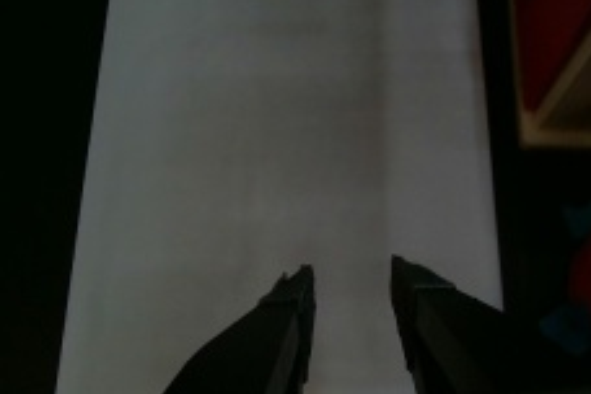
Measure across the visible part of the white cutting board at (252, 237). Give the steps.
Actual span ≈ 27.5 cm
Opposite edges: (80, 214), (496, 270)
Span in pixels = √((496 − 80)² + (270 − 214)²) = 420 px
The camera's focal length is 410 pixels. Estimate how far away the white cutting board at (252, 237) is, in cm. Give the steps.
Depth = focal length × actual span ÷ span in pixels = 410 × 27.5 ÷ 420 = 26.8 cm
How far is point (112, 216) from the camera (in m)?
0.269
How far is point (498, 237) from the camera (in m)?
0.266
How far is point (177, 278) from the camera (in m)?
0.259
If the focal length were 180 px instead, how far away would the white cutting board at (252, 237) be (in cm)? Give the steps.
Depth = focal length × actual span ÷ span in pixels = 180 × 27.5 ÷ 420 = 11.8 cm
